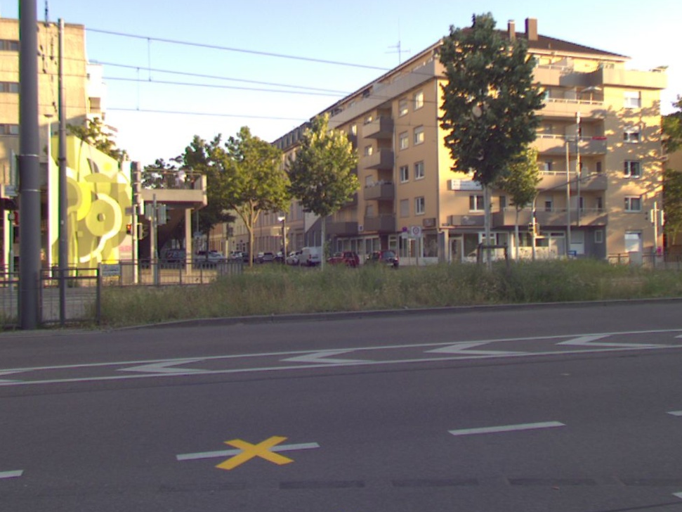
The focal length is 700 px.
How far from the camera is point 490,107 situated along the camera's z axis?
15861mm

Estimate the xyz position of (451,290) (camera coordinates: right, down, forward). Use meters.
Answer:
(2.33, 0.71, 15.00)

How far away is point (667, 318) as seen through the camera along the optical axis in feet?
40.2

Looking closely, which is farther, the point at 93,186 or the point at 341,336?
the point at 93,186

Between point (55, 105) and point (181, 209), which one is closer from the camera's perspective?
point (181, 209)

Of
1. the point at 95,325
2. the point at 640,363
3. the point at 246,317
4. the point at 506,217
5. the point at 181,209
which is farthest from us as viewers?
the point at 506,217

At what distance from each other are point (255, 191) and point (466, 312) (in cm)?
3385

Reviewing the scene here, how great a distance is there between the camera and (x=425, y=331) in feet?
35.7

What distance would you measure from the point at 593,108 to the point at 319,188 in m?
36.7

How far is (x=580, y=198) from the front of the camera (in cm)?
5916

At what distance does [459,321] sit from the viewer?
12003 millimetres

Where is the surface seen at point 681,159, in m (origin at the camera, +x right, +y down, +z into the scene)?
(31.28, -8.69, 65.53)

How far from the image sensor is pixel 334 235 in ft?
242

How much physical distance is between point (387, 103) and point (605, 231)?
20.9m

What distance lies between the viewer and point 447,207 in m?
53.2

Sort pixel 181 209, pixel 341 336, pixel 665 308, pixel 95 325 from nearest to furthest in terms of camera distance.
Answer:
pixel 341 336 → pixel 95 325 → pixel 665 308 → pixel 181 209

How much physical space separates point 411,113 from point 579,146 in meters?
13.3

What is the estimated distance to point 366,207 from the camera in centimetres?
6598

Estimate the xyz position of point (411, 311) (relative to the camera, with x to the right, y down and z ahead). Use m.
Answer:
(1.29, 0.98, 12.99)

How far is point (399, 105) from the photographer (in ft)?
193

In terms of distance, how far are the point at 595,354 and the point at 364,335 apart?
3383mm

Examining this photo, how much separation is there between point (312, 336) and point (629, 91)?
54517 mm

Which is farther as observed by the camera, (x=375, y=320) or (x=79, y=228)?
(x=79, y=228)
